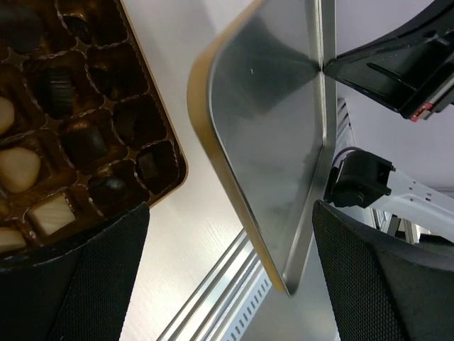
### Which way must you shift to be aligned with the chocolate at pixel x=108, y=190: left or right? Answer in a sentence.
With respect to the fingers, the chocolate at pixel x=108, y=190 is located on the left.

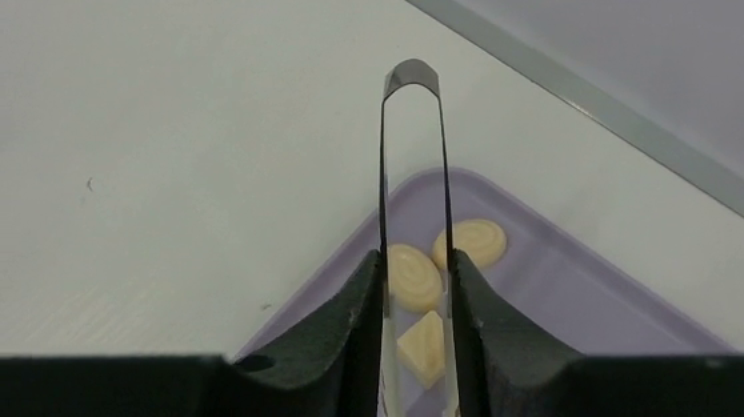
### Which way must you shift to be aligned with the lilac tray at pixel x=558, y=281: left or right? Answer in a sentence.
With respect to the fingers, the lilac tray at pixel x=558, y=281 is located on the right.

